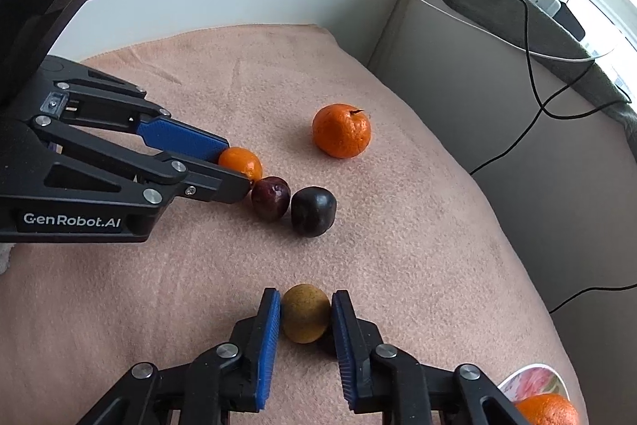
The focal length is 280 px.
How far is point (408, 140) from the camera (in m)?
0.223
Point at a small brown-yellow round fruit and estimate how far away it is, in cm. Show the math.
Location: (305, 319)
Edge pixels: (305, 283), (305, 344)
Size in pixels = 344 − 283 = 61 px
Actual size ≈ 2.8 cm
Distance from the camera = focal length × actual size / size in pixels = 280 × 2.8 / 61 = 12.9 cm
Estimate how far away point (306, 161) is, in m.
0.185
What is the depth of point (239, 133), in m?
0.181
